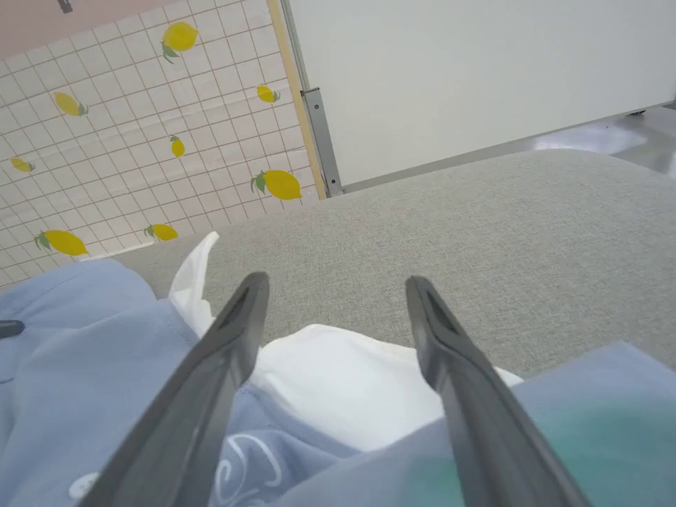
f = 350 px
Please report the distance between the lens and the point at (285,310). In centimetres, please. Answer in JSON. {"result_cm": 23.2}
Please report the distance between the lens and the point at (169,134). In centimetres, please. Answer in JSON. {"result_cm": 77.4}
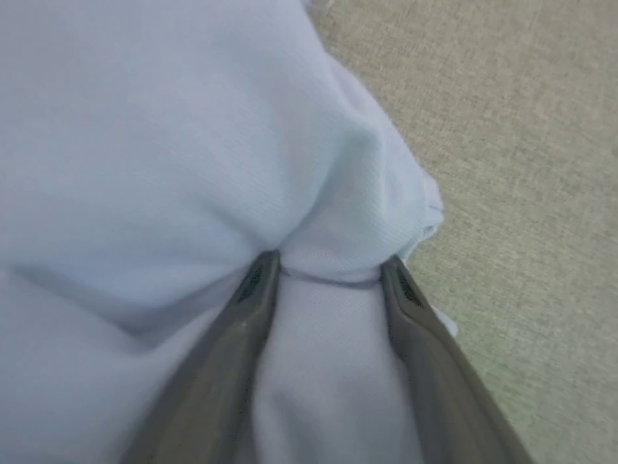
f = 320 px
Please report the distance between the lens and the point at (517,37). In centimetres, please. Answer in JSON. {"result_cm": 10.7}
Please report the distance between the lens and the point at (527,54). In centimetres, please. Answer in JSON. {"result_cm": 10.6}
